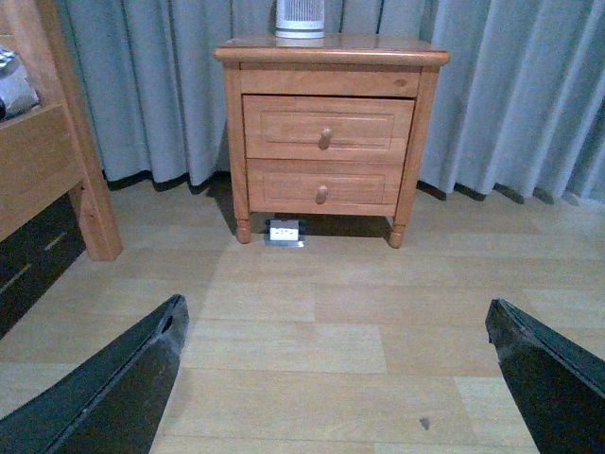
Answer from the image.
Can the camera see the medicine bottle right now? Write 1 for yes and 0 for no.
0

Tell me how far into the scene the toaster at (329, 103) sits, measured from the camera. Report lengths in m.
No toaster in view.

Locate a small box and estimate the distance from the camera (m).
(285, 232), 1.037 m

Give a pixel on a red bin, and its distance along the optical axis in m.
No red bin in this image.

